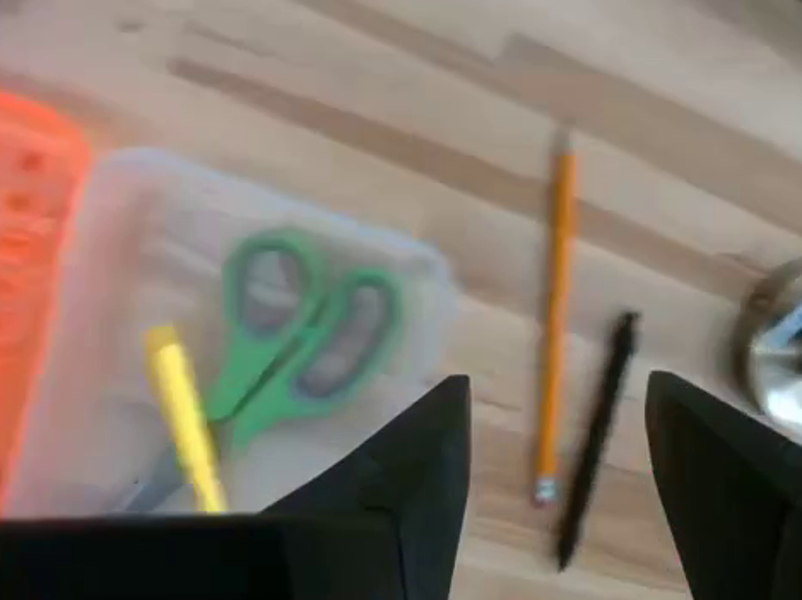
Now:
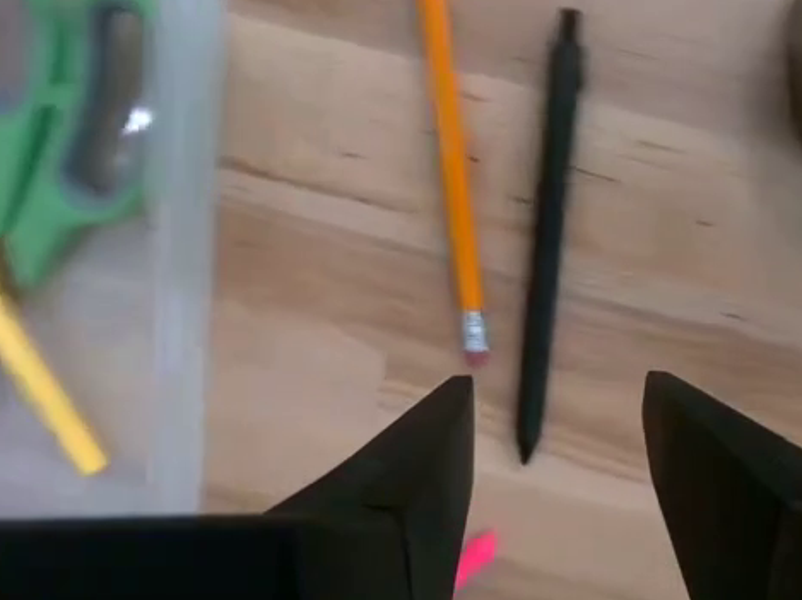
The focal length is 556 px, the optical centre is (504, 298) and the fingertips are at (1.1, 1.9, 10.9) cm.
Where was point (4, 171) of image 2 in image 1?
[249, 377]
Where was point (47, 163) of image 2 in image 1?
[284, 373]
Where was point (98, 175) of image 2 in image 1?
[323, 384]
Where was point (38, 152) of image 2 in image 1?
[278, 367]
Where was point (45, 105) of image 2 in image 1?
[296, 338]
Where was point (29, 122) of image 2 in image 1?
[280, 348]
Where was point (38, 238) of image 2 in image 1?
[256, 422]
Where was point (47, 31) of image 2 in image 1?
[316, 294]
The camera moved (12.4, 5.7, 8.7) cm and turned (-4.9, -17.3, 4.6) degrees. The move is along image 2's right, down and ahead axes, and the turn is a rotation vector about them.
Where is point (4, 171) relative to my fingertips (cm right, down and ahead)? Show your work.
Match in image 1: (249, 377)
Lens distortion: small
Corrected for the turn = (249, 377) rotated by (4.9, 17.3, -4.6) degrees = (438, 336)
Disparity in x = 438 − 4 = 434 px
Pixels from centre = 438 − 504 = -66 px
Depth = (focal length × move right − pixels from centre × move ahead) / disparity = (556 × 12.4 − (-66) × 8.7) / 434 = (6894.4 − (-574.2)) / 434 = 7468.6 / 434 = 17.2 cm
Right of the camera ≈ -15.7 cm
Down from the camera ≈ -4.0 cm
Offset = (right, down, depth) − fingertips = (-15.7, -4.0, 17.2) − (1.1, 1.9, 10.9) = (-16.8, -5.9, 6.3) cm
Would the fingertips close on that exact spot? no
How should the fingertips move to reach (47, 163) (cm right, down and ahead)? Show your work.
Match in image 1: (284, 373)
Lens distortion: small
Corrected for the turn = (284, 373) rotated by (4.9, 17.3, -4.6) degrees = (467, 331)
Disparity in x = 467 − 47 = 420 px
Pixels from centre = 467 − 504 = -37 px
Depth = (focal length × move right − pixels from centre × move ahead) / disparity = (556 × 12.4 − (-37) × 8.7) / 420 = (6894.4 − (-321.9)) / 420 = 7216.3 / 420 = 17.2 cm
Right of the camera ≈ -14.4 cm
Down from the camera ≈ -4.3 cm
Offset = (right, down, depth) − fingertips = (-14.4, -4.3, 17.2) − (1.1, 1.9, 10.9) = (-15.5, -6.2, 6.3) cm
Would the fingertips close on that exact spot? no
